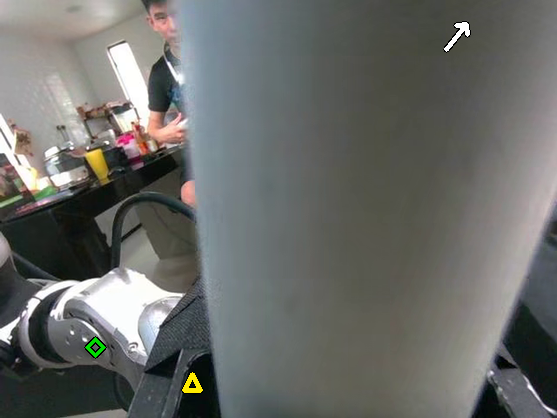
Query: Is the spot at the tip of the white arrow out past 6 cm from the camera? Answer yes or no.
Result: No
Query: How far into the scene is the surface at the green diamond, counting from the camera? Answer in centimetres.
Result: 24.0 cm
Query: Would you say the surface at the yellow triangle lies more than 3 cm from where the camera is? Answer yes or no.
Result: Yes
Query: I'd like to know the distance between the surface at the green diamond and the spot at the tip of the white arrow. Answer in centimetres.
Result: 27.7 cm
